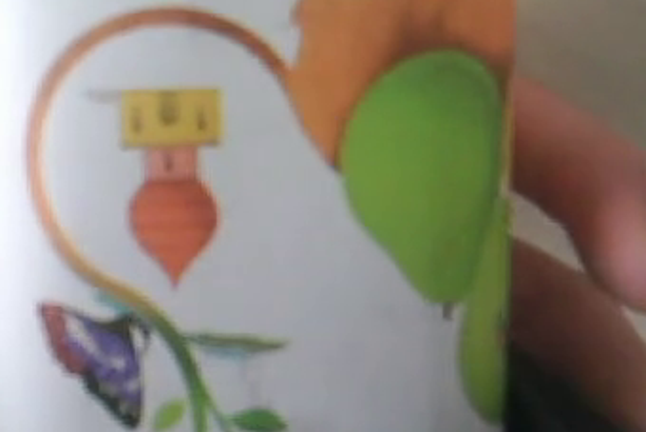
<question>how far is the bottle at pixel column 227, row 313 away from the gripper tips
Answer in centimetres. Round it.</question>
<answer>5 centimetres.</answer>
